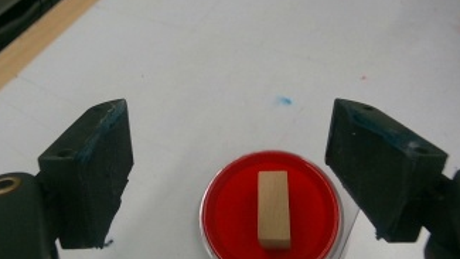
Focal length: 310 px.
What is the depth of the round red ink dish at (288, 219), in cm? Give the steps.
True span ≈ 7.6 cm
Endpoints: (200, 219), (340, 219)
Span in pixels = 340 - 200 = 140 px
Depth = focal length · true span / span in pixels = 310 · 7.6 / 140 = 16.8 cm
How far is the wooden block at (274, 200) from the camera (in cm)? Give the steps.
True span ≈ 3.7 cm
Endpoints: (274, 171), (274, 248)
Span in pixels = 248 - 171 = 77 px
Depth = focal length · true span / span in pixels = 310 · 3.7 / 77 = 14.9 cm
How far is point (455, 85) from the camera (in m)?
0.20
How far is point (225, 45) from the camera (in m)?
0.27
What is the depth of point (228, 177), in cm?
18.8
